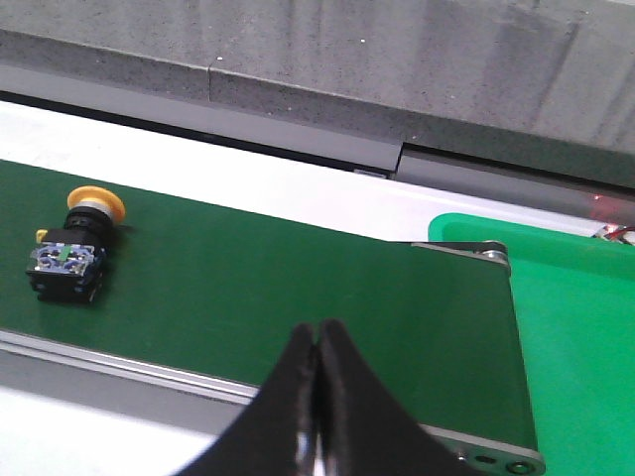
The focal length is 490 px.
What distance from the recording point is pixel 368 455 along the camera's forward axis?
2.50 inches

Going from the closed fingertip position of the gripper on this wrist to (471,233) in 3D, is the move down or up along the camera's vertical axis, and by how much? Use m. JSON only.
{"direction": "up", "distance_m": 0.025}

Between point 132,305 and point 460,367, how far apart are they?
21.1 cm

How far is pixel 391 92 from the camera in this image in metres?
0.528

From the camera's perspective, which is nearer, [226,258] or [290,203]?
[226,258]

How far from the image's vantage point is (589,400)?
37.7 centimetres

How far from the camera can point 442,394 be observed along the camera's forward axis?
0.291m

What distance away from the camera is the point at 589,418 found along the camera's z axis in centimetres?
36.4

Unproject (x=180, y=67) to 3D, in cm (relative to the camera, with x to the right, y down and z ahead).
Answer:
(-14.0, -16.6, 51.4)

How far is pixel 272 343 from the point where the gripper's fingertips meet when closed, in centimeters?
19.4

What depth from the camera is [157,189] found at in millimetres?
503

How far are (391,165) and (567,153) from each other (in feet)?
0.593

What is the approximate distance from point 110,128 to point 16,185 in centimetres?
20.8

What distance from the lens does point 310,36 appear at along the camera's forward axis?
0.616m

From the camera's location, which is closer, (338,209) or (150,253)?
(150,253)

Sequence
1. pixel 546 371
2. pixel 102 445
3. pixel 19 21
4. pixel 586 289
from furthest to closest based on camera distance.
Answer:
pixel 19 21
pixel 586 289
pixel 546 371
pixel 102 445

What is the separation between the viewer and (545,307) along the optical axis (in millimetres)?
444

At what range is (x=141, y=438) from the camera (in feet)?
1.035

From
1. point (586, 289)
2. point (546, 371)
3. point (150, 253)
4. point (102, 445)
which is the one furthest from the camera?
point (586, 289)

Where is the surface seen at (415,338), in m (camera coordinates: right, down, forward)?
(0.066, 0.073, 0.320)

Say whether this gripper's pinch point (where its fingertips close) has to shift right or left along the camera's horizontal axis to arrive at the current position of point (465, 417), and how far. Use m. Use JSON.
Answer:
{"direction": "right", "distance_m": 0.084}

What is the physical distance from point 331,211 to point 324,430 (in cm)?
42.7

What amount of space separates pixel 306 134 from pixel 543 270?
0.942 feet

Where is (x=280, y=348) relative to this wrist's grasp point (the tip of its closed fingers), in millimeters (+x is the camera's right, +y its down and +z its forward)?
(-24, 43, 185)

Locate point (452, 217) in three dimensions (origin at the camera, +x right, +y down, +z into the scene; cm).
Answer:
(13.6, -0.9, 47.9)

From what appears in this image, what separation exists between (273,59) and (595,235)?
1.313ft

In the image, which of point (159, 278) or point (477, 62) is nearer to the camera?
point (159, 278)
